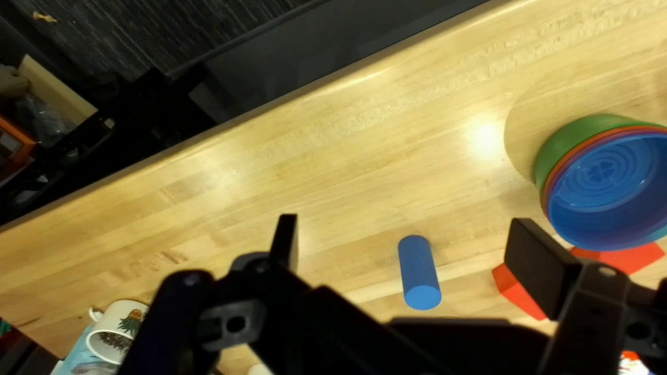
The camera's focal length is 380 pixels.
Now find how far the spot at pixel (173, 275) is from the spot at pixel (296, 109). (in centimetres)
About 28.0 cm.
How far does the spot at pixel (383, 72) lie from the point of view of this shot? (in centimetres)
About 34.1 cm.
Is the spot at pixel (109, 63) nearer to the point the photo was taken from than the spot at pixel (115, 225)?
No.
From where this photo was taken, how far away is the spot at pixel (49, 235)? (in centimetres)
About 48.9 cm.
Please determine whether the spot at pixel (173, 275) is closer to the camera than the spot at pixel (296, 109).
Yes.
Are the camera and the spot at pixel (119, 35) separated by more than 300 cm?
No.
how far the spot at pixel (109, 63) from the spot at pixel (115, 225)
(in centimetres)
About 109.2 cm.
